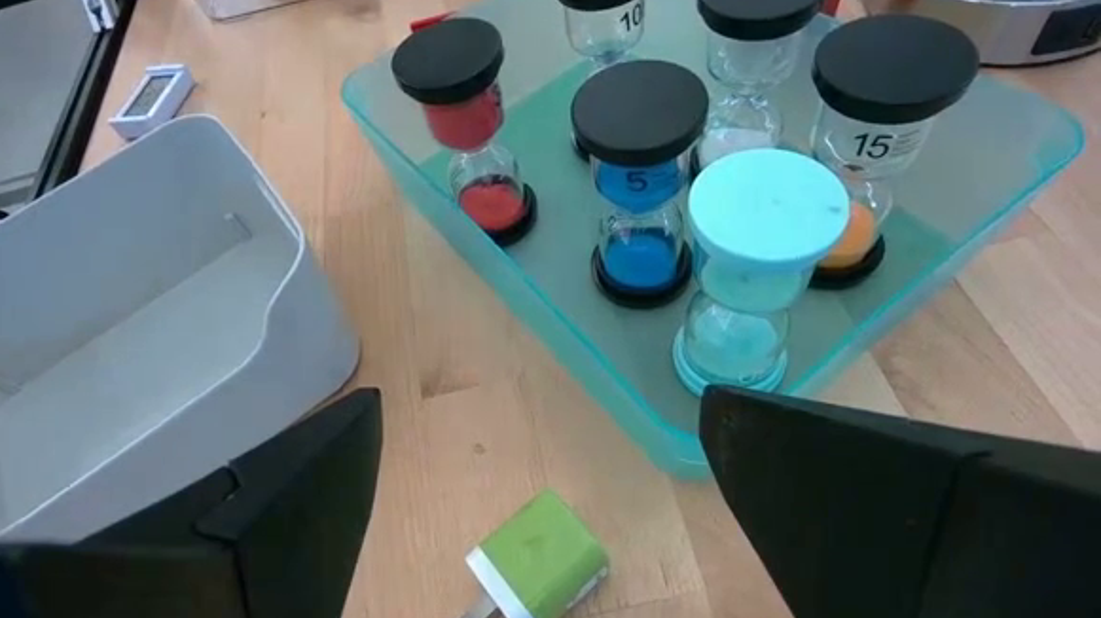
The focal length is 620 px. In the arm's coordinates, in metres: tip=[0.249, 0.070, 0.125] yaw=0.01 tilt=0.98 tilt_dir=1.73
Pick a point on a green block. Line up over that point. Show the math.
Green block: at (533, 563)
Going straight down, the gripper lands at: (600, 561)
Offset right in the picture ≈ -0.022 m
Offset up in the picture ≈ -0.001 m
Picture right, in the arm's axes = (cos(yaw), sin(yaw)) = (cos(0.01), sin(0.01)) = (1.000, 0.010)
Picture up, in the arm's axes = (-sin(yaw), cos(yaw)) = (-0.010, 1.000)
Move = offset right · picture right + offset up · picture up = -0.022 · (1.000, 0.010) + (-0.001) · (-0.010, 1.000) = (-0.022, -0.001) m
Goal = tip + move = (0.249, 0.070) + (-0.022, -0.001) = (0.227, 0.069) m
Length of the move = √((-0.022)² + (-0.001)²) = 0.022 m
Lined up before moving (within 0.02 m)? 0.022 ≥ 0.02, so no
